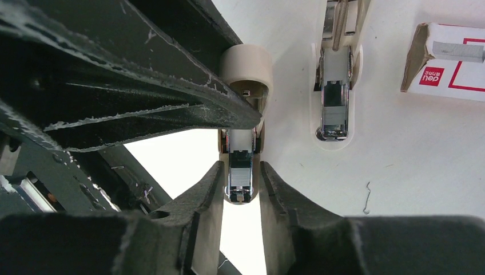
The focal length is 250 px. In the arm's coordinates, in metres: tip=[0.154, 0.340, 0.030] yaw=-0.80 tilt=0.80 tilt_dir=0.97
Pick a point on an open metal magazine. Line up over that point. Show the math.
Open metal magazine: at (241, 172)
Spot straight below the gripper: (241, 166)
Offset right in the image ~ 0.001 m
Offset up in the image ~ -0.002 m
Image right, in the arm's axes = (cos(yaw), sin(yaw)) = (cos(-0.80), sin(-0.80)) = (0.697, -0.717)
Image up, in the arm's axes = (-sin(yaw), cos(yaw)) = (0.717, 0.697)
Move = offset right * image right + offset up * image up = 0.001 * (0.697, -0.717) + (-0.002) * (0.717, 0.697) = (-0.001, -0.002) m
New position = tip + move = (0.154, 0.340) + (-0.001, -0.002) = (0.153, 0.338) m
Length of the move = sqrt((-0.001)**2 + (-0.002)**2) = 0.002 m
Lined up before the move (within 0.02 m)? 0.002 < 0.02, so yes
